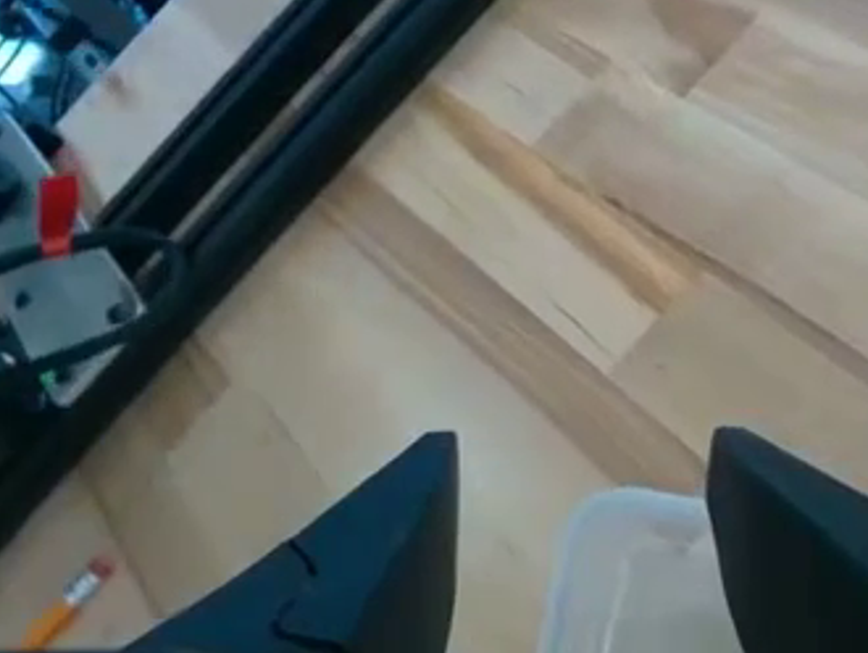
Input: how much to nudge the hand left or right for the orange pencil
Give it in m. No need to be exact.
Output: left: 0.18
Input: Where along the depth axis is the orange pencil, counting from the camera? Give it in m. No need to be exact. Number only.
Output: 0.32
